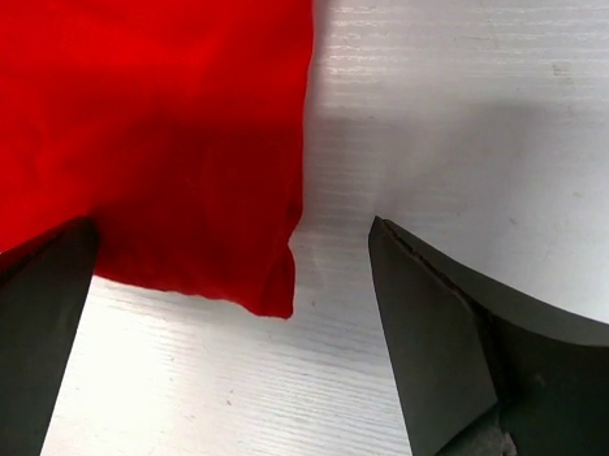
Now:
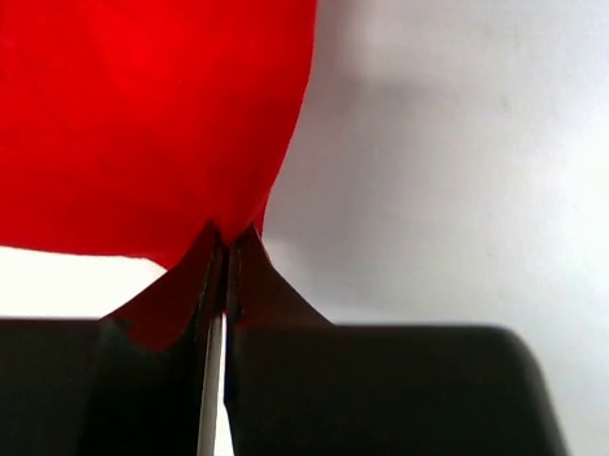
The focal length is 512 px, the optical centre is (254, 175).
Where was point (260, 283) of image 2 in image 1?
on the gripper
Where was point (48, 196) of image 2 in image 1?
hidden
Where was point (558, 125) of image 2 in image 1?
[586, 252]
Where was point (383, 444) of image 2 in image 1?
on the gripper
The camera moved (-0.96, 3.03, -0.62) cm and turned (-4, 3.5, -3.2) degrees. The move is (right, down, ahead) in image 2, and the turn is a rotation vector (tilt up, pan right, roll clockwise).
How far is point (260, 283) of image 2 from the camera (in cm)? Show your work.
Same point in image 1: it moves with the camera, so can't triangulate
Depth by eye ~ 9.4 cm
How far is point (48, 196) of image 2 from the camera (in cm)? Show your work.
Same point in image 1: hidden, so can't triangulate
Depth by eye ~ 18.4 cm
